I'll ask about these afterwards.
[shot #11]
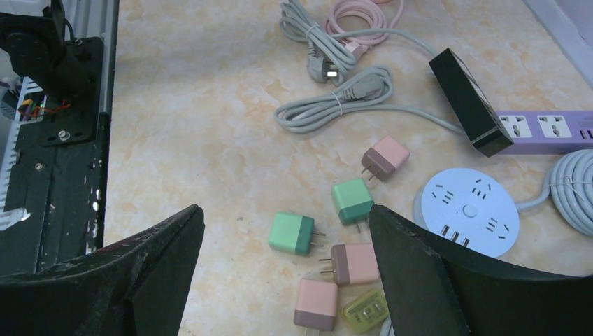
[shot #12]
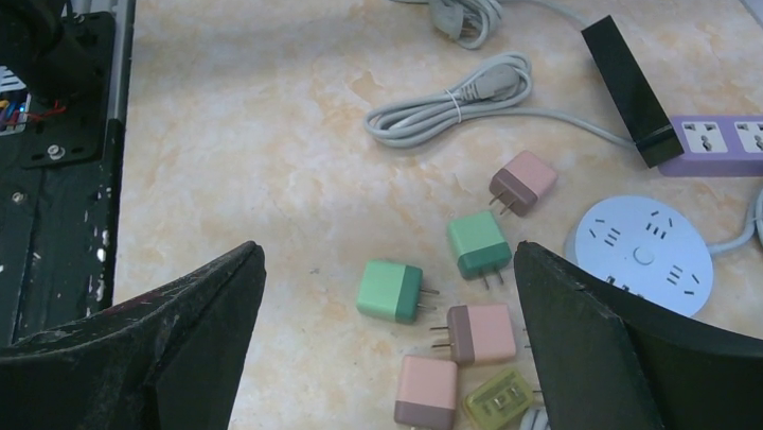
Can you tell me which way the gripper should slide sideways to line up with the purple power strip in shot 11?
Right.
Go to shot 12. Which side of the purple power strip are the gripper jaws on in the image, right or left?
Left.
